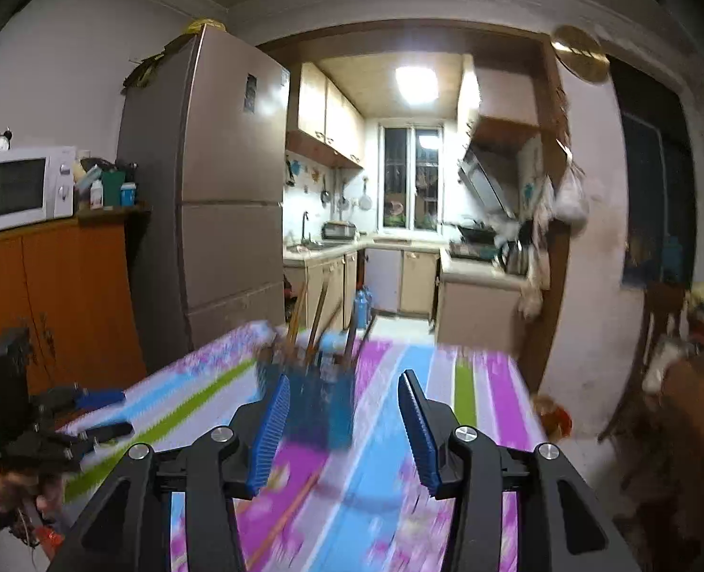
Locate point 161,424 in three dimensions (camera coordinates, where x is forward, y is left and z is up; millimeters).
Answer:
(375, 321, -231)

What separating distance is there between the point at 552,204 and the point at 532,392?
938mm

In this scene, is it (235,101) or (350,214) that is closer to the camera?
(235,101)

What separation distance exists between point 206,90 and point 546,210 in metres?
1.46

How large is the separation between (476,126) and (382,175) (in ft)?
6.66

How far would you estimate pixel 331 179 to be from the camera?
3332 millimetres

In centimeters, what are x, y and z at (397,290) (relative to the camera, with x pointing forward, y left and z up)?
(311.4, -49.1, -4.7)

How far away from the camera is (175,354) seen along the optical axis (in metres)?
0.93

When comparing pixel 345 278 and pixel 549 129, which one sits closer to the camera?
pixel 549 129

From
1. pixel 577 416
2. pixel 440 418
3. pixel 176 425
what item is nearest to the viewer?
pixel 440 418

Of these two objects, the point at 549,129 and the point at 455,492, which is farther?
the point at 549,129

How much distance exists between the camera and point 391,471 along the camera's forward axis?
334mm

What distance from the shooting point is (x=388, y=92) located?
2.39 metres

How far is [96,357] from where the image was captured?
0.68 meters

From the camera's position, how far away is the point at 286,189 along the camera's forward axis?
245.6cm

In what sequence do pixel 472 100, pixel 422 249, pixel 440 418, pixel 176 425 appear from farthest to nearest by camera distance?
pixel 422 249 > pixel 472 100 > pixel 176 425 > pixel 440 418

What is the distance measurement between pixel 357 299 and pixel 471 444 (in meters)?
2.48

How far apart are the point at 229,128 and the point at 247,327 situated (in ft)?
2.32

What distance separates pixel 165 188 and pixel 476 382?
3.490 feet

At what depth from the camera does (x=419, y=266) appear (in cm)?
297.9

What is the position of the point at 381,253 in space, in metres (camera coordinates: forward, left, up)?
(3.100, -0.311, 0.347)

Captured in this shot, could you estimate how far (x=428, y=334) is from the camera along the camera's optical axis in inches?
107.21

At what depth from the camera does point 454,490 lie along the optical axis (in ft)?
0.19
